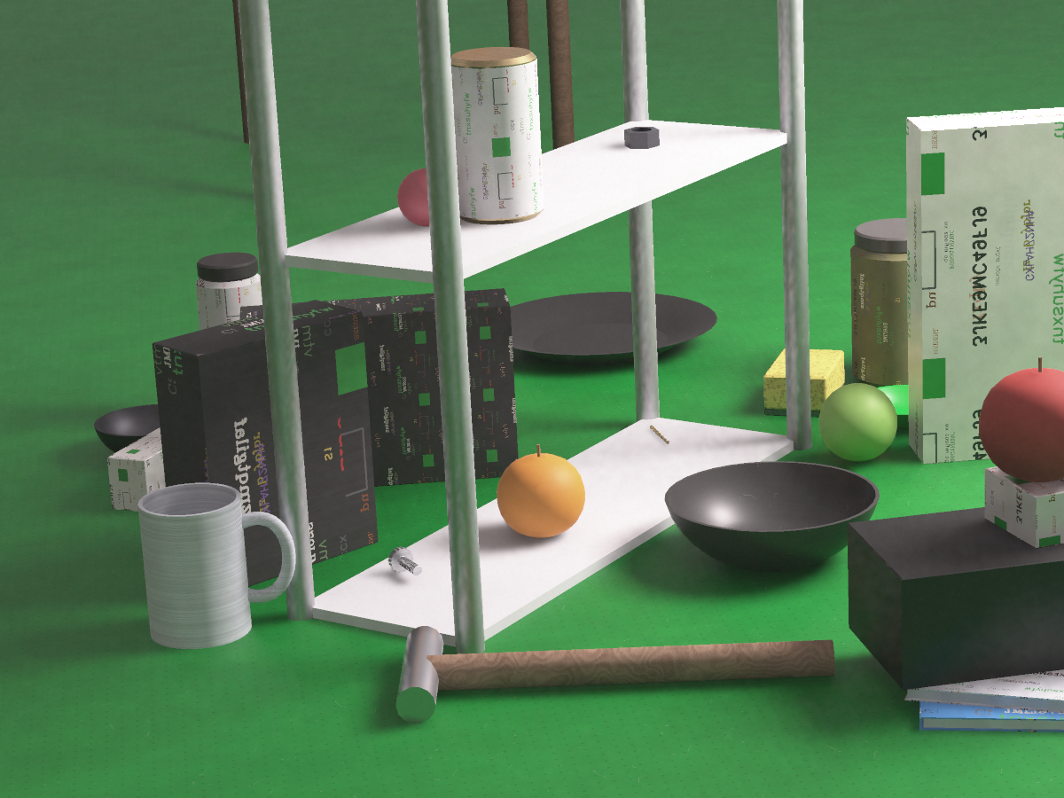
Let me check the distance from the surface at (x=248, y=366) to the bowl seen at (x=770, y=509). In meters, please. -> 0.43 m.
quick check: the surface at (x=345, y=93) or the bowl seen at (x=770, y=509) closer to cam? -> The bowl seen at (x=770, y=509).
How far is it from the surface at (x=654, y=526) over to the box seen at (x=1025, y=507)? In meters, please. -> 0.41 m.
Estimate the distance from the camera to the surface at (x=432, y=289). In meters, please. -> 2.93 m.
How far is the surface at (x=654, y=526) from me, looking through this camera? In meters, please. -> 2.15 m.
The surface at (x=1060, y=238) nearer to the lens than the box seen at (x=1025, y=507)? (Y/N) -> N.
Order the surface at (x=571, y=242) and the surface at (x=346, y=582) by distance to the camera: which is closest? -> The surface at (x=346, y=582).
